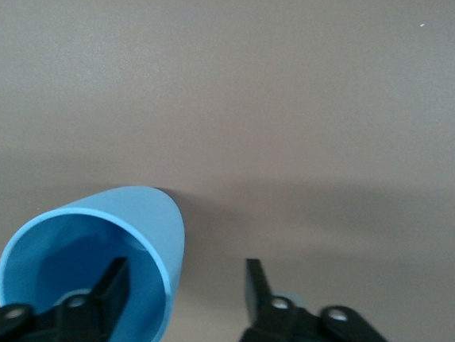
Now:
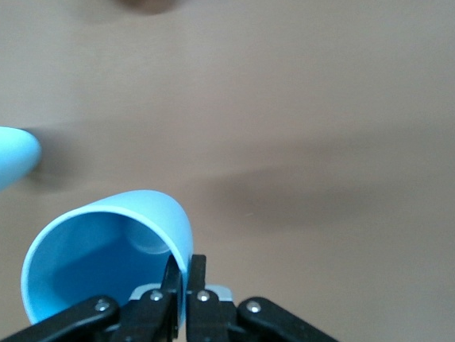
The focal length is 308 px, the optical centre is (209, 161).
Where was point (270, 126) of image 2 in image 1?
[84, 150]
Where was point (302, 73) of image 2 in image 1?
[145, 78]
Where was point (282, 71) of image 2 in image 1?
[115, 67]
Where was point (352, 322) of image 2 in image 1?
out of view
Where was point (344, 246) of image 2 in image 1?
out of view
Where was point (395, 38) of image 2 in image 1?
[296, 56]
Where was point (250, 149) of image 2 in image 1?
[50, 178]
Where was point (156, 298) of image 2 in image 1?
on the gripper
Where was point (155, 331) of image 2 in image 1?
on the gripper
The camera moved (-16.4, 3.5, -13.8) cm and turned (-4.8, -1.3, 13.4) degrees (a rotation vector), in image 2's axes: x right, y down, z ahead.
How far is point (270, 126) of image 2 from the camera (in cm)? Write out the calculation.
In image 1: (84, 150)
Lens distortion: small
Without the rotation = (84, 150) rotated by (4.8, 1.3, -13.4) degrees = (90, 153)
Disparity in x = 90 - 270 = -180 px
Pixels from centre = 90 - 209 = -119 px
Depth = (focal length * move right - pixels from centre * move ahead) / disparity = (308 * (-16.4) - (-119) * (-13.8)) / (-180) = (-5051.2 - 1642.2) / (-180) = -6693.4 / (-180) = 37.2 cm
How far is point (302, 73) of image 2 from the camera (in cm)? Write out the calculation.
In image 1: (145, 78)
Lens distortion: small
Without the rotation = (145, 78) rotated by (4.8, 1.3, -13.4) degrees = (130, 67)
Disparity in x = 130 - 302 = -172 px
Pixels from centre = 130 - 209 = -79 px
Depth = (focal length * move right - pixels from centre * move ahead) / disparity = (308 * (-16.4) - (-79) * (-13.8)) / (-172) = (-5051.2 - 1090.2) / (-172) = -6141.4 / (-172) = 35.7 cm
